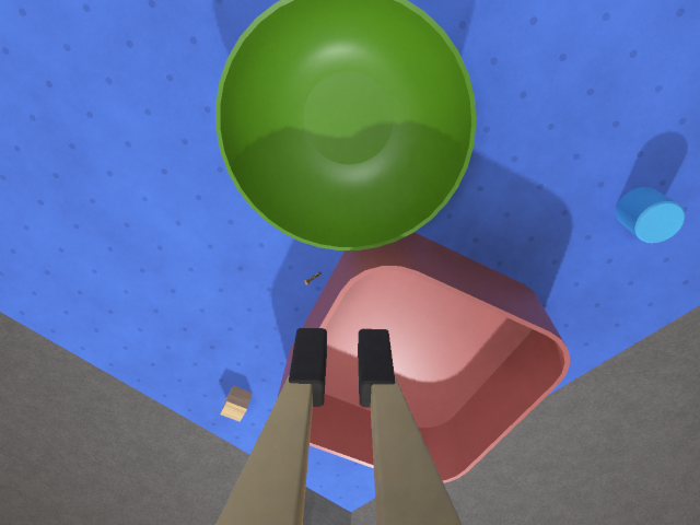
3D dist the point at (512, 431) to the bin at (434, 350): 1356mm
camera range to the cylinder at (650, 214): 325mm
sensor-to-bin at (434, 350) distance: 440mm
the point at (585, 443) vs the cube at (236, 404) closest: The cube at (236, 404)
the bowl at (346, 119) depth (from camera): 330mm
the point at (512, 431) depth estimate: 1581mm
